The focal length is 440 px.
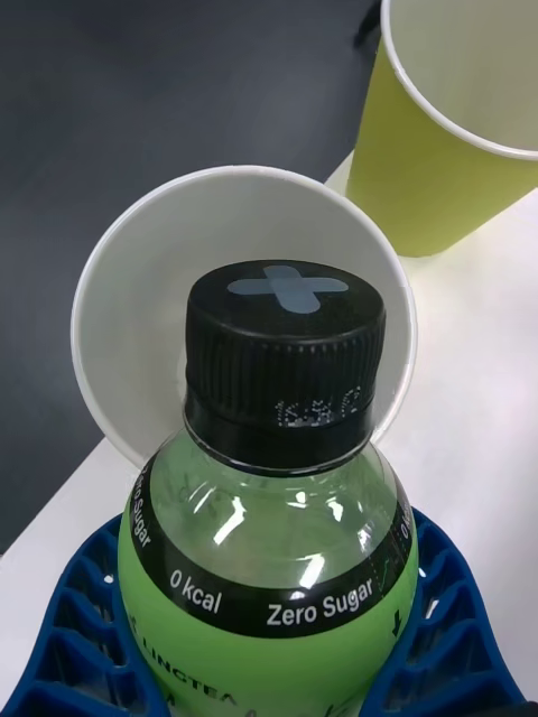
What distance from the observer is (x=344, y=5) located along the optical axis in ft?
4.943

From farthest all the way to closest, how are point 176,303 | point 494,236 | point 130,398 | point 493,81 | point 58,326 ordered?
point 58,326, point 494,236, point 493,81, point 176,303, point 130,398

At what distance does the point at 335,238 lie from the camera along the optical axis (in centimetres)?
30.9

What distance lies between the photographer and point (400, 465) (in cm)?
47.9

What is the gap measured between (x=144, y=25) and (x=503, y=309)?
1.568m

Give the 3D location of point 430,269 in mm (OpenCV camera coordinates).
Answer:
(195, -109, 522)

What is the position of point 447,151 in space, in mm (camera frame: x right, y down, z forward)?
(131, -152, 317)

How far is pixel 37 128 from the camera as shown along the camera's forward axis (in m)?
1.351

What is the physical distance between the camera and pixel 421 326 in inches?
20.02

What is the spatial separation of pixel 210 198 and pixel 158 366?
0.165m

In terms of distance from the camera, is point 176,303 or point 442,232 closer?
point 176,303

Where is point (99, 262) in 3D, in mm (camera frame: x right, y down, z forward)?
(-102, -60, 267)

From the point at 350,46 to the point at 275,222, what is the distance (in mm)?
1533

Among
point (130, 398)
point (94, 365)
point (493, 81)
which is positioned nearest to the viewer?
point (94, 365)

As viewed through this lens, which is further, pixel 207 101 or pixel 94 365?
pixel 207 101

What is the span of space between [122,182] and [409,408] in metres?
1.204

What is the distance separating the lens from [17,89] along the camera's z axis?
136.8 centimetres

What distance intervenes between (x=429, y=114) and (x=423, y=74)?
19.9 cm

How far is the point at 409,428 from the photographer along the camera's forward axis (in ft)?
1.597

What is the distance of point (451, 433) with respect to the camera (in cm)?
48.8

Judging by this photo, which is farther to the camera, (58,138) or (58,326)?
(58,138)

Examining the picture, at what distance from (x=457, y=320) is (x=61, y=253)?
115.8 cm

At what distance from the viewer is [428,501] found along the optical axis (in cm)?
47.4
